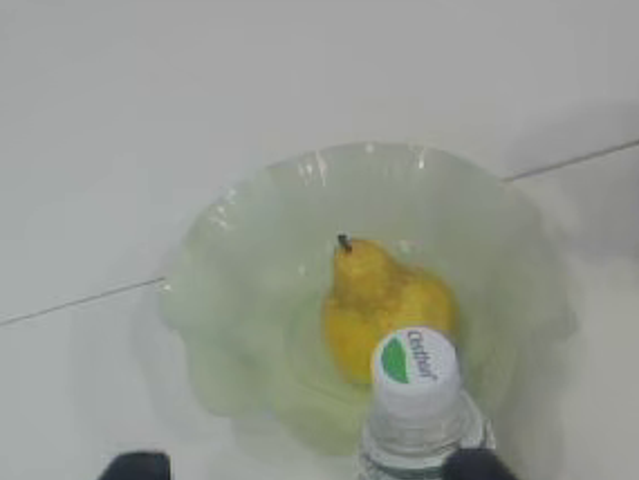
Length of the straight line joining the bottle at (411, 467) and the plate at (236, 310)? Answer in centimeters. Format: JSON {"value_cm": 23.5}
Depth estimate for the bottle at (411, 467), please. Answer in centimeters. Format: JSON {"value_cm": 42.4}
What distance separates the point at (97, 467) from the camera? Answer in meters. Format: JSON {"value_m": 0.601}
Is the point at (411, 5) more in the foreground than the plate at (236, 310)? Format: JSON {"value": false}
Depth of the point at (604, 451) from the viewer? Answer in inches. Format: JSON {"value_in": 22.3}
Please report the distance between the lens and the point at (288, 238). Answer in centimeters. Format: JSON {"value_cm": 66.9}
